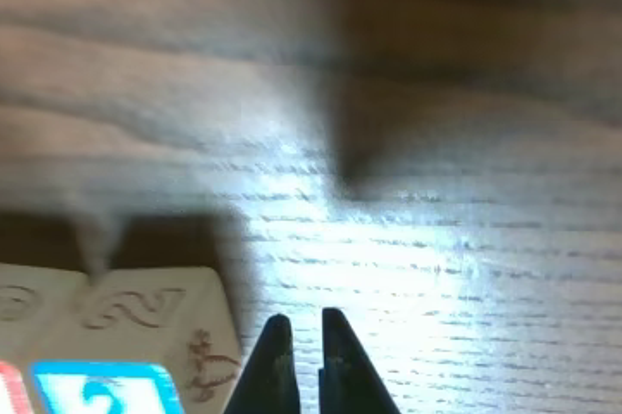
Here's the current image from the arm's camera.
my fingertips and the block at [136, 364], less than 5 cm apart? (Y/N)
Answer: Y
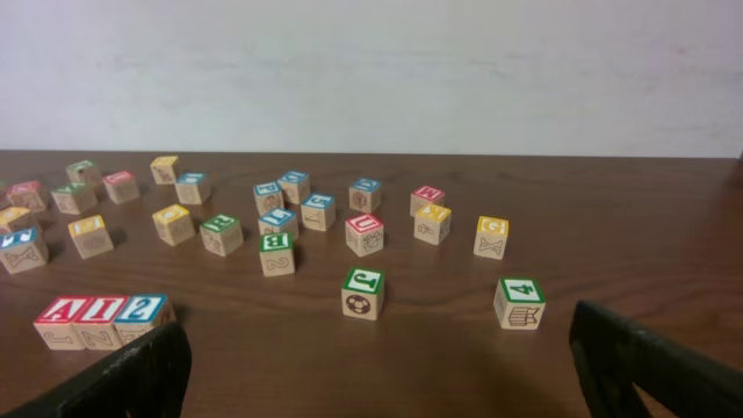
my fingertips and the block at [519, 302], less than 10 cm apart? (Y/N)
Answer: N
